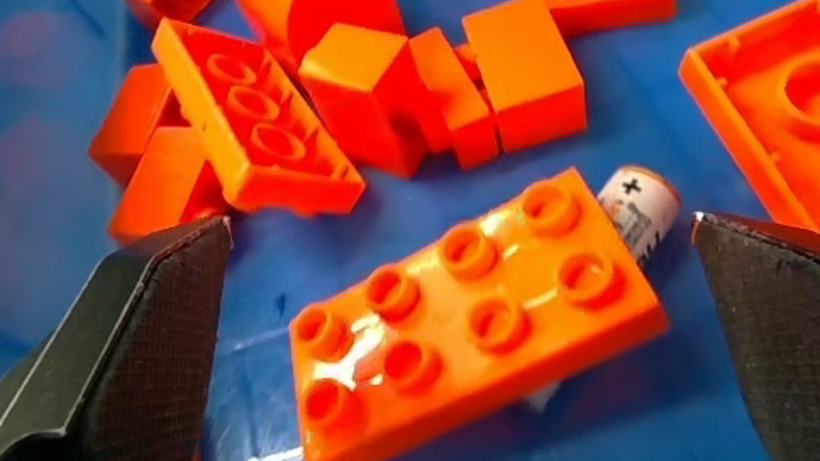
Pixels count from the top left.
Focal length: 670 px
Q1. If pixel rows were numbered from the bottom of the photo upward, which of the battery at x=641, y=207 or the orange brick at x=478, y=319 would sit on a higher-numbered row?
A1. the battery

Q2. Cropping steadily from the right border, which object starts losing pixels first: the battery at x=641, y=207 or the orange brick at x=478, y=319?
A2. the battery

